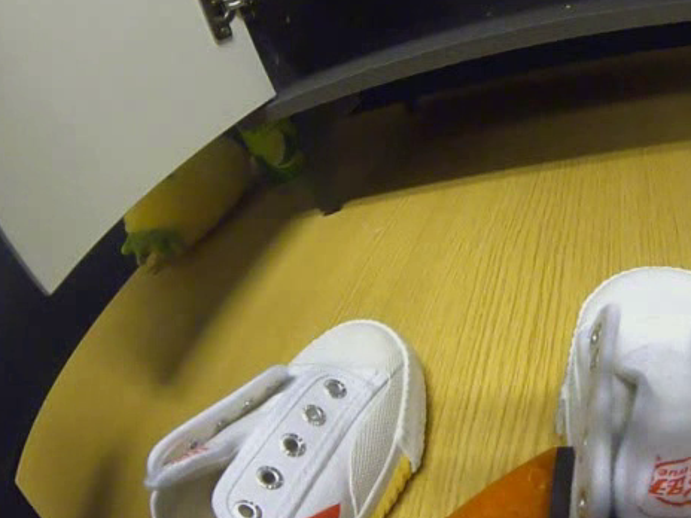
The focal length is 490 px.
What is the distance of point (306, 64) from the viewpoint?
44.3 centimetres

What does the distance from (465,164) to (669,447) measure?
366 millimetres

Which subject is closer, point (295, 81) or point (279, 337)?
point (279, 337)

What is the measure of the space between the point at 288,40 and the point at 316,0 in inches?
3.49

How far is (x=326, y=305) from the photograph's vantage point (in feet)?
1.148

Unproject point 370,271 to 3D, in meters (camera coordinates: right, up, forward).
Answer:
(0.018, -0.010, 0.353)

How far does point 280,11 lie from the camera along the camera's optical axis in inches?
15.85

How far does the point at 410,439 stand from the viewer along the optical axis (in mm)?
198

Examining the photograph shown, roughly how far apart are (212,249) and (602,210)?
441 mm

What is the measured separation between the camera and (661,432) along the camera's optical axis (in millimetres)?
90

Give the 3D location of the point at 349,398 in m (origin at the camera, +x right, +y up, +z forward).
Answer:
(-0.002, -0.064, 0.194)

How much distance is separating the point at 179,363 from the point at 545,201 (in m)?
0.339

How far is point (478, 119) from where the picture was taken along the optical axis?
499 millimetres

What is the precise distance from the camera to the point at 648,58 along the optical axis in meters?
0.453

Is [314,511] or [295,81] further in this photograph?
[295,81]

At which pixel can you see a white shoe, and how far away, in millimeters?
(685, 417), 90 millimeters

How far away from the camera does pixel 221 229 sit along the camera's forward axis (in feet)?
1.972

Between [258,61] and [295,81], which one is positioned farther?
[295,81]
